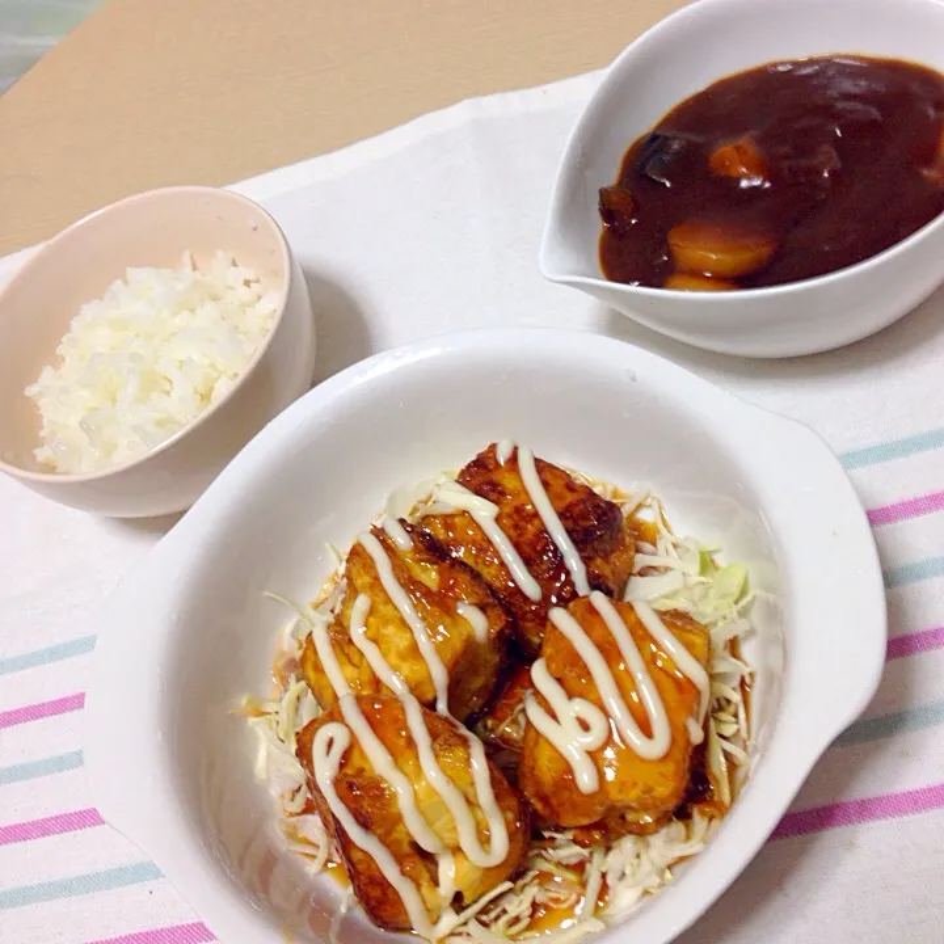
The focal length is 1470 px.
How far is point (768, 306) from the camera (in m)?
0.45
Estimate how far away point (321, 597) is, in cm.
49.9
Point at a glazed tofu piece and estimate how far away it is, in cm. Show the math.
Position in the image: (390, 817)
Edges: (337, 707), (471, 901)
Size in pixels = sqrt((471 - 337)^2 + (901 - 707)^2) = 236 px
True size: about 6.5 cm
Distance from the camera = focal length * true size / size in pixels = 1470 * 6.5 / 236 = 40.5 cm
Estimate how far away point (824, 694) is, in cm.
37.8
